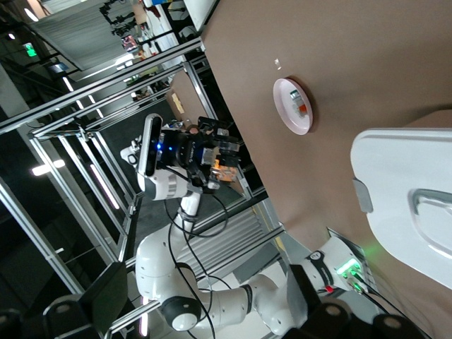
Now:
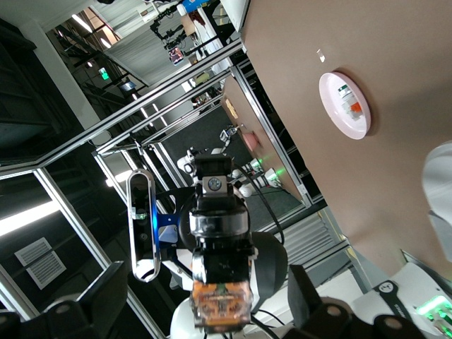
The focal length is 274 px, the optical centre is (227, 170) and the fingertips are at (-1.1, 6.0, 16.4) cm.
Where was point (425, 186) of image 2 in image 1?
[352, 162]
